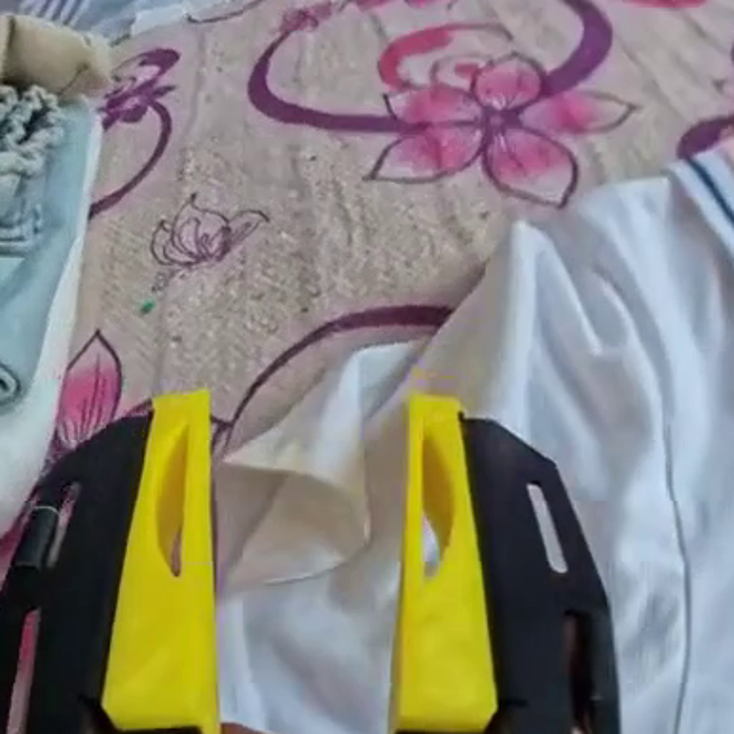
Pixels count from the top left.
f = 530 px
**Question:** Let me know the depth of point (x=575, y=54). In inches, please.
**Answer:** about 12.8 in

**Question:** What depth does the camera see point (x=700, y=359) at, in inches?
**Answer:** about 7.9 in

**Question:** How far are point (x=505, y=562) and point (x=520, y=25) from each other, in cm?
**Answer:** about 41.4 cm

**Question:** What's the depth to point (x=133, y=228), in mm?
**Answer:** about 334 mm

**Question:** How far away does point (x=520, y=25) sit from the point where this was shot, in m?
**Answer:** about 0.358 m

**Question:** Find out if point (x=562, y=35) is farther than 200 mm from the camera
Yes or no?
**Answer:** yes

